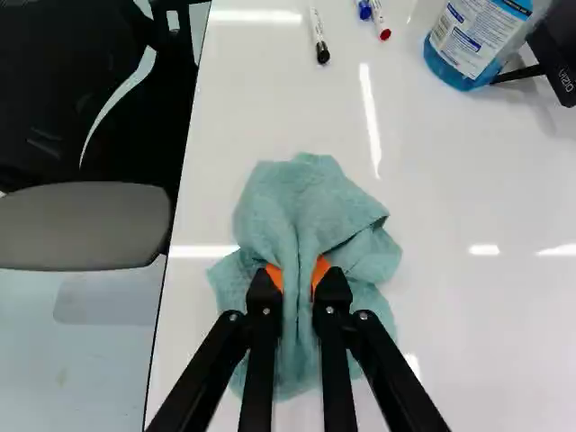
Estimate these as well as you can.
What's the depth to point column 283, row 31? Answer: 13.2 in
Find the distance between point column 440, row 116 and point column 192, row 281. Answer: 14.4 in
what depth is point column 466, row 355 at Answer: 7.6 in
Which has the lower depth value, point column 418, row 370 or point column 132, row 45? Answer: Point column 418, row 370
Okay, how far behind point column 192, row 281 does point column 440, row 116 sit? Answer: 3.0 in
Estimate the real-world distance between point column 418, row 370 and point column 114, row 287. Answer: 46.7 in
Distance of point column 114, row 287 from the lens? Answer: 36.9 in
